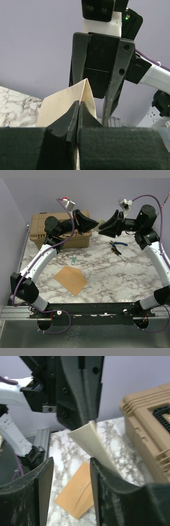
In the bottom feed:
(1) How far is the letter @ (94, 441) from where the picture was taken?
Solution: Roughly 5.0 inches.
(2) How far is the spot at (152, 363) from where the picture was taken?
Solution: Roughly 26.9 inches.
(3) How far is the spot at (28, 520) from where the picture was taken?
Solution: Roughly 2.8 inches.
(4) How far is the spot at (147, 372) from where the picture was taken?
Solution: Roughly 27.9 inches.
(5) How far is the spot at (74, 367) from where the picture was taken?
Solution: Roughly 5.7 inches.
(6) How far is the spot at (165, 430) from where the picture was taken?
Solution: Roughly 16.6 inches.
